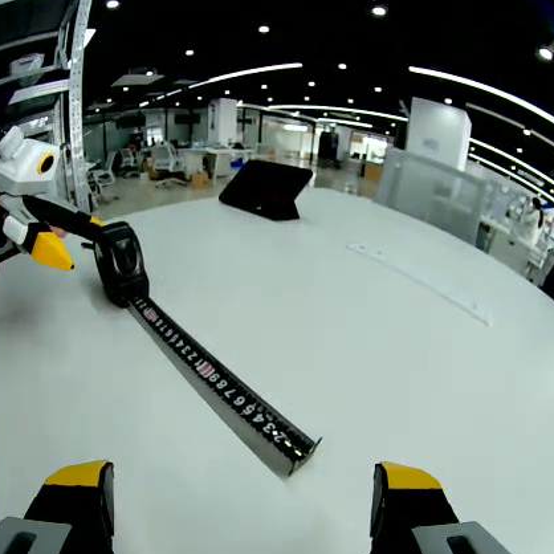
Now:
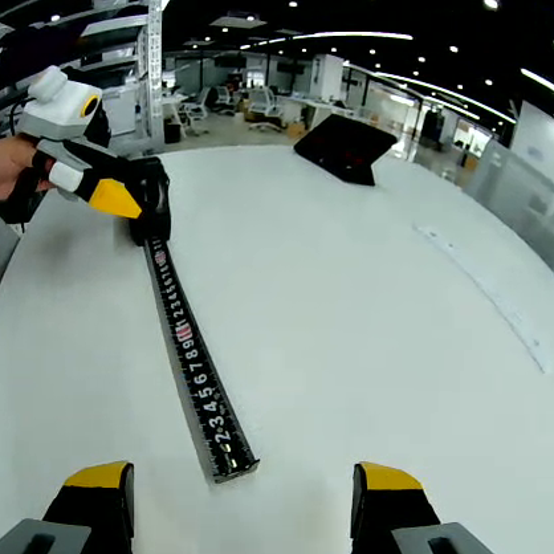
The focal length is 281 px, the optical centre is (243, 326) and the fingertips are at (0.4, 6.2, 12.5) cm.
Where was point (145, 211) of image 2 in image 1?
[124, 271]
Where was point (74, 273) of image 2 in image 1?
[64, 337]
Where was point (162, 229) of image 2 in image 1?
[142, 289]
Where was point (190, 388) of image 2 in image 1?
[235, 410]
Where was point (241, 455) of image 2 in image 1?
[302, 445]
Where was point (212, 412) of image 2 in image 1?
[262, 422]
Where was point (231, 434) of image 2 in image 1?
[285, 432]
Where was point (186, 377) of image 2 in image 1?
[227, 402]
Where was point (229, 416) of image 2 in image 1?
[279, 420]
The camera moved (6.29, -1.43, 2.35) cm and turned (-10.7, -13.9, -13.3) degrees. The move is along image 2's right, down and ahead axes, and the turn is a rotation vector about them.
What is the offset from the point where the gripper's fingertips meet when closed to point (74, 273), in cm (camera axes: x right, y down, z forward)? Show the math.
In image 1: (64, 337)
Lens distortion: large, but it mostly cancels out here
Without the rotation = (64, 337) rotated by (10.7, 13.9, 13.3) degrees = (153, 256)
Parallax in x = 153 − 74 = 79 px
Pixels from centre = 153 − 243 = -90 px
Depth = (focal length × move right − pixels from centre × move ahead) ÷ parallax = (281 × 6.29 − (-90) × 2.35) ÷ 79 = (1767.49 − (-211.5)) ÷ 79 = 1978.99 ÷ 79 = 25.1 cm
Right of the camera ≈ -17.6 cm
Down from the camera ≈ -5.5 cm
From the fingertips = (right, down, depth) − fingertips = (-17.6, -5.5, 25.1) − (0.4, 6.2, 12.5) = (-18.0, -11.7, 12.6) cm
If I closed now, would that point be between the fingertips? no
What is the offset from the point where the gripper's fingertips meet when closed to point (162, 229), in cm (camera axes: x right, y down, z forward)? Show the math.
In image 1: (142, 289)
Lens distortion: small
Without the rotation = (142, 289) rotated by (10.7, 13.9, 13.3) degrees = (228, 222)
Parallax in x = 228 − 162 = 66 px
Pixels from centre = 228 − 243 = -15 px
Depth = (focal length × move right − pixels from centre × move ahead) ÷ parallax = (281 × 6.29 − (-15) × 2.35) ÷ 66 = (1767.49 − (-35.25)) ÷ 66 = 1802.74 ÷ 66 = 27.3 cm
Right of the camera ≈ -8.5 cm
Down from the camera ≈ -10.2 cm
From the fingertips = (right, down, depth) − fingertips = (-8.5, -10.2, 27.3) − (0.4, 6.2, 12.5) = (-8.9, -16.4, 14.8) cm
If I closed now, would that point be between the fingertips? no
